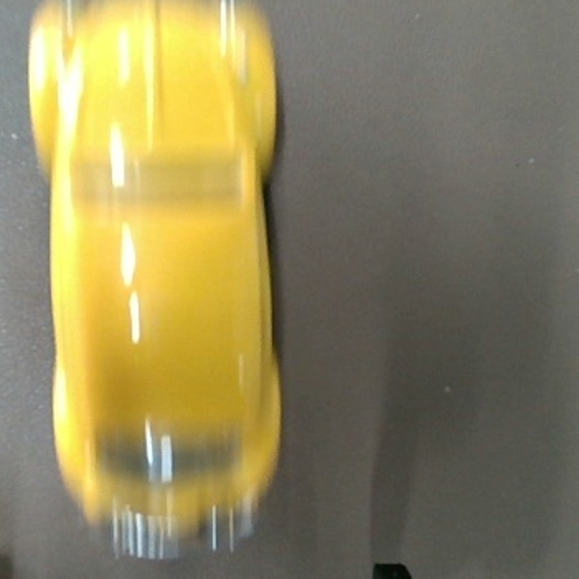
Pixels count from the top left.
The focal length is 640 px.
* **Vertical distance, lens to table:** 0.142m.
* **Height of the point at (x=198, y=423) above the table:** 0.028m.
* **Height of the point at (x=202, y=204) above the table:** 0.028m.
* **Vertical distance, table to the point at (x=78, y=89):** 0.025m.
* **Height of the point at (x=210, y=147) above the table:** 0.028m.
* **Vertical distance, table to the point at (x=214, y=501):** 0.026m.
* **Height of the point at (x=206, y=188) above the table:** 0.028m.
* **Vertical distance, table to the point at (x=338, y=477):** 0.000m.
